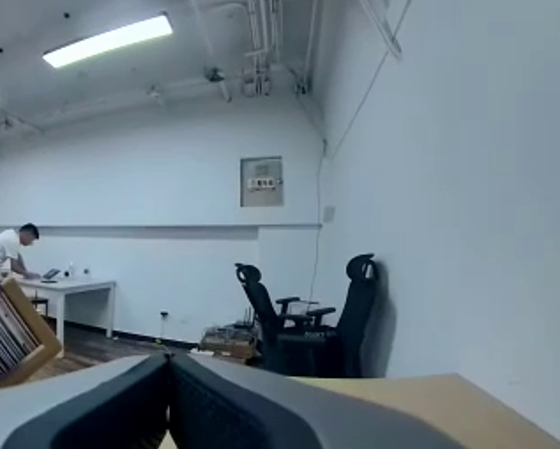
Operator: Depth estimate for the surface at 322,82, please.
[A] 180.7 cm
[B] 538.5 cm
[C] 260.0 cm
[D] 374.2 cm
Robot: [C]
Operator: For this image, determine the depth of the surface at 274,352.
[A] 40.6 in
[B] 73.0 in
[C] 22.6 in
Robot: [B]
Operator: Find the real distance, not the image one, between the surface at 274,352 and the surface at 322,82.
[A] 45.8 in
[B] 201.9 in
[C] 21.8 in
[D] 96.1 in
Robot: [D]
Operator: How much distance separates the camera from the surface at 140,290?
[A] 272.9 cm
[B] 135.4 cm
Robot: [A]
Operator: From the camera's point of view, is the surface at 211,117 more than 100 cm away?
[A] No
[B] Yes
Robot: [B]
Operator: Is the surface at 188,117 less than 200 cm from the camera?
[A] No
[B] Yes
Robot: [A]
